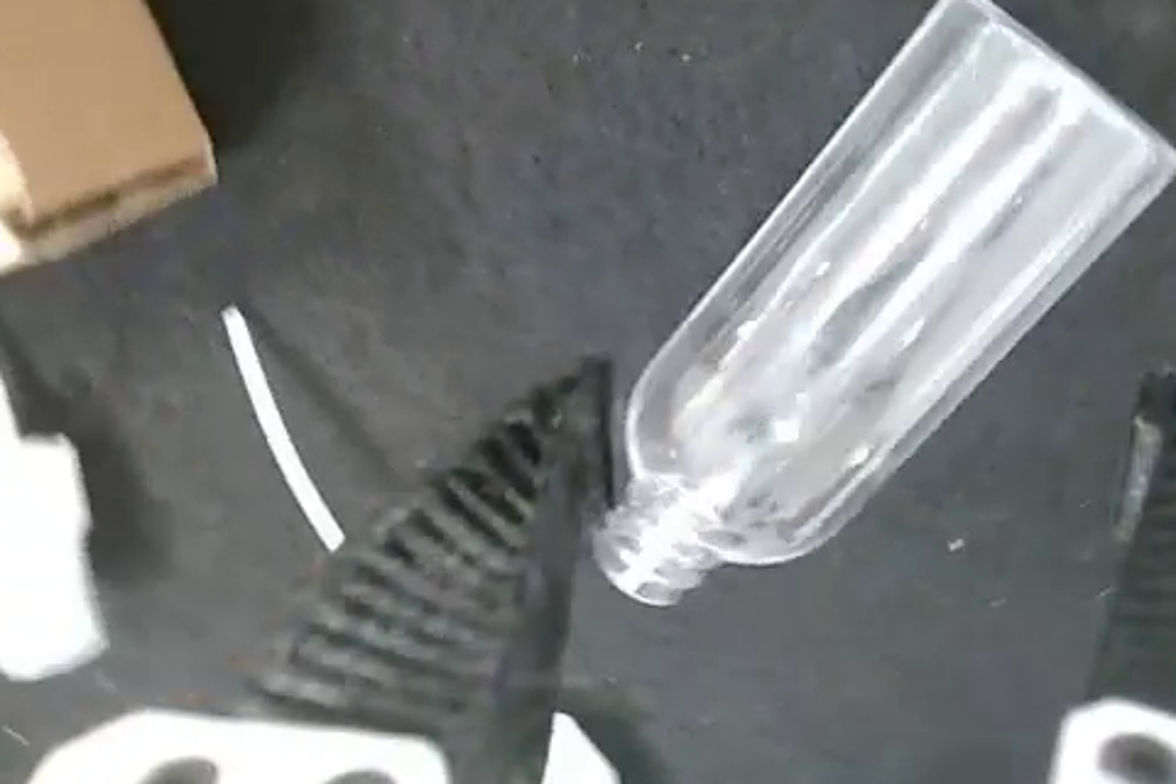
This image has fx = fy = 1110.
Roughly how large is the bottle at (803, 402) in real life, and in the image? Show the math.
Physical span ≈ 12.9 cm
Endpoints: (644, 602), (1072, 68)
Span in pixels = √((1072 − 644)² + (602 − 68)²) = 684 px
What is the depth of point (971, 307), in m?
0.195
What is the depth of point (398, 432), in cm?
21.5
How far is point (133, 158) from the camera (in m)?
0.172
